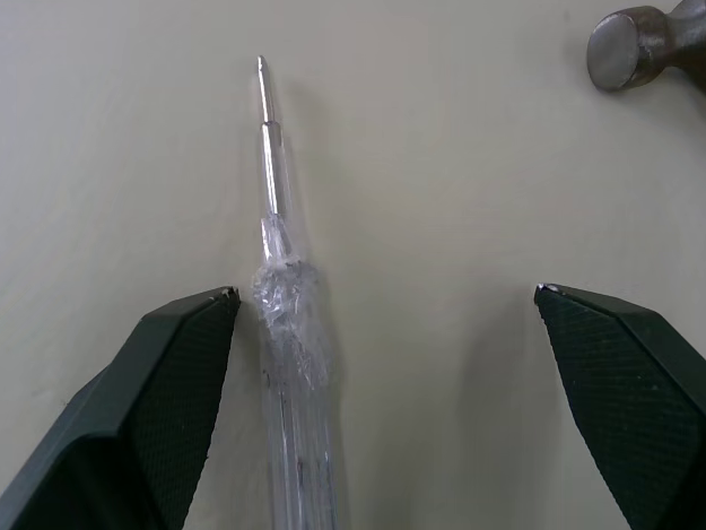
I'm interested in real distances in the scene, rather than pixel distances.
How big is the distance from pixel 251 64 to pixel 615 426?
120mm

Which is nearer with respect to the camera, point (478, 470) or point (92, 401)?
point (92, 401)

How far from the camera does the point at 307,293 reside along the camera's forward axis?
0.333 ft

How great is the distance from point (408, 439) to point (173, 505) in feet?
0.163

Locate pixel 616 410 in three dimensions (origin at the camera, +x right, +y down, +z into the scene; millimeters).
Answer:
(44, 24, 72)

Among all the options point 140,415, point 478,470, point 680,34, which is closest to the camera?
point 140,415

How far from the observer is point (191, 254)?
104 mm

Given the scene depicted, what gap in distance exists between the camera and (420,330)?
104 millimetres

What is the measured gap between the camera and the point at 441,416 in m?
0.099

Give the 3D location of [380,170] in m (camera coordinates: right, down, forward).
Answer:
(0.007, -0.024, 0.114)

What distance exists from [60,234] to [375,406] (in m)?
0.084

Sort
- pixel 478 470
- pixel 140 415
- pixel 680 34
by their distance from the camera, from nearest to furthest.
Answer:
pixel 140 415
pixel 478 470
pixel 680 34

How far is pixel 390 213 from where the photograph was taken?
0.111m

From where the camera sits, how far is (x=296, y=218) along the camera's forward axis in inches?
4.25

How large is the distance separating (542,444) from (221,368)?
0.236ft

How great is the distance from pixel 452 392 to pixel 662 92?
0.111 m

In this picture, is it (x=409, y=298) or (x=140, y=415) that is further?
(x=409, y=298)

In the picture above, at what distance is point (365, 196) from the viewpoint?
112mm

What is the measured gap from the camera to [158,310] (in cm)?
7.8

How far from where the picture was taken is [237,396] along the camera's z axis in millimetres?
96

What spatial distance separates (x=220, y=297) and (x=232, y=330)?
12mm

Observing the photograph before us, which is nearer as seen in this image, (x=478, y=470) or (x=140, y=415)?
(x=140, y=415)

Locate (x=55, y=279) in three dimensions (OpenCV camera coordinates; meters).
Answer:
(-0.068, 0.003, 0.100)
